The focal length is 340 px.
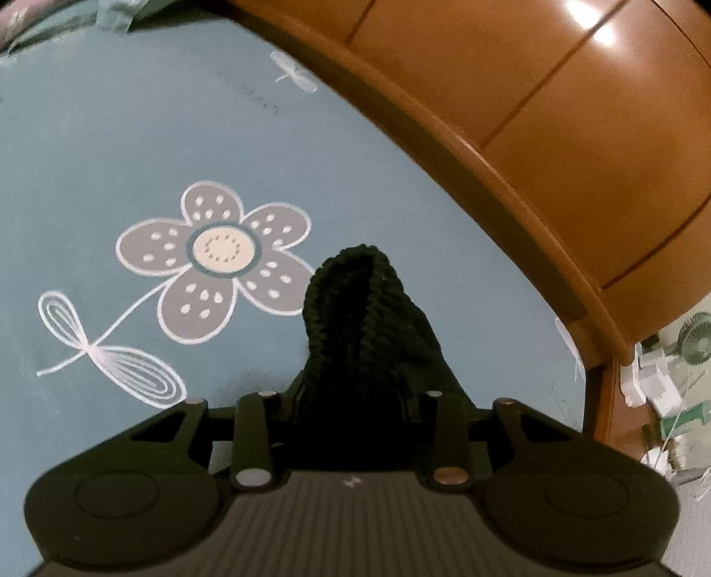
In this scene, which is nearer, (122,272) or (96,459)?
(96,459)

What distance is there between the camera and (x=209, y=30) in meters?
0.411

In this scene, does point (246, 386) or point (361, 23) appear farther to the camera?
point (361, 23)

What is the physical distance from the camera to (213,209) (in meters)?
0.264

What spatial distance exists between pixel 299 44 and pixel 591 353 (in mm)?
678

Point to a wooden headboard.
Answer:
[558, 122]

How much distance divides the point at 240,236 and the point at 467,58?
35.8 centimetres

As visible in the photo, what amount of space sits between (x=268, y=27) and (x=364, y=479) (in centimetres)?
63.7

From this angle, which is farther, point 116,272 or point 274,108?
point 274,108

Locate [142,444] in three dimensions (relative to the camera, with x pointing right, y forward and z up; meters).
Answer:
(-0.055, 0.066, -0.040)

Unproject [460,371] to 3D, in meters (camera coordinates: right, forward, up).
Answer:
(0.100, 0.302, -0.079)

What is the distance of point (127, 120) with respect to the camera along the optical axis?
26.1 centimetres

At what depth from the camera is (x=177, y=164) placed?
0.876 feet

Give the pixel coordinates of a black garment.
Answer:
(356, 324)

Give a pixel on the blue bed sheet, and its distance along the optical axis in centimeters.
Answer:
(109, 144), 23.9 centimeters

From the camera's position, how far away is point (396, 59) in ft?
1.260

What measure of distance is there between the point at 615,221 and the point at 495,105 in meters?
0.216

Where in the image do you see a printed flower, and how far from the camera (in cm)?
(221, 261), 24.6 cm

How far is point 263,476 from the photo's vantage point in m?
0.062

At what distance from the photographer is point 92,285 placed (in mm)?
186

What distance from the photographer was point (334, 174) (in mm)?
353
